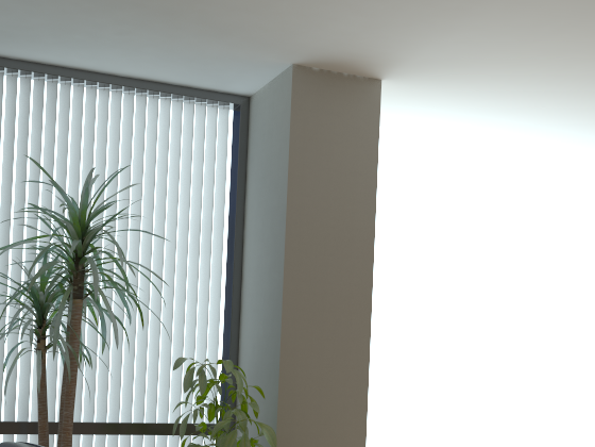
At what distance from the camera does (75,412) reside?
240 inches

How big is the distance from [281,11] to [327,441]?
2.52m

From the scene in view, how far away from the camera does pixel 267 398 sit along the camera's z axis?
19.0 ft

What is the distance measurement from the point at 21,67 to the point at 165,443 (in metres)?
2.57

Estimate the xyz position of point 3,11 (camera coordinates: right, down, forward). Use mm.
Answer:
(-1563, -1115, 5309)

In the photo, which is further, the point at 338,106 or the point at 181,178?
the point at 181,178

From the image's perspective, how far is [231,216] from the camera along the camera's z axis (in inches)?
262

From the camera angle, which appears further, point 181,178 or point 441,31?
point 181,178

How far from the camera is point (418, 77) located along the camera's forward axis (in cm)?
599

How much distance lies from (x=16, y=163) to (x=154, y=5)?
1706mm

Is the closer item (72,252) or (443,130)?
(72,252)

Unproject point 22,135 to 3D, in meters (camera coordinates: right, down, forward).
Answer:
(-1.74, -0.54, 6.21)

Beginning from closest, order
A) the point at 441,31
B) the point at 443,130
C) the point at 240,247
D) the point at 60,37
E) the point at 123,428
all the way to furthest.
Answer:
the point at 441,31 → the point at 60,37 → the point at 123,428 → the point at 240,247 → the point at 443,130

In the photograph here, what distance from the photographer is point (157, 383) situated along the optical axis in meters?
6.29

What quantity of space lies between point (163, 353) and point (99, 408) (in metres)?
0.55

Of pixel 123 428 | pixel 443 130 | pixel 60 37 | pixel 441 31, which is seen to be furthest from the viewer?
pixel 443 130

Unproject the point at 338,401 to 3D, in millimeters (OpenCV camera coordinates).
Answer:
(252, 1103, 5742)

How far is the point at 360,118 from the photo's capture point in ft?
19.7

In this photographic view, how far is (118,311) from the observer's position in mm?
6288

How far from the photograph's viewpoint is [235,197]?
659cm

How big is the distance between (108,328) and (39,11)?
6.72 ft

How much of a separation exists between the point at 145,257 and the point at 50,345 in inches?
48.6

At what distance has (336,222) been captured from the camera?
5870 millimetres
